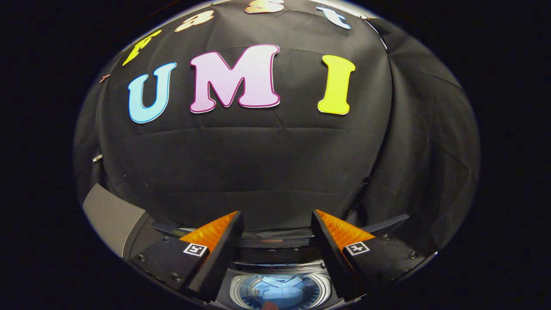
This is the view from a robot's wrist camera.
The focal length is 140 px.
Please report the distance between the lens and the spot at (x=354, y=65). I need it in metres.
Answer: 0.545m.
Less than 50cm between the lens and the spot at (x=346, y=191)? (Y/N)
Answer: N.
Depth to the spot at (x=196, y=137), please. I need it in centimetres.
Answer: 65.5cm.
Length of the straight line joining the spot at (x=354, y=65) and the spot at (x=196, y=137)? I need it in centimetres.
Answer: 102.0cm.
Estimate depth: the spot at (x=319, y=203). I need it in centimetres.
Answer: 94.0cm.
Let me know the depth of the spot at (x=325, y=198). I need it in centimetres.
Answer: 93.0cm.
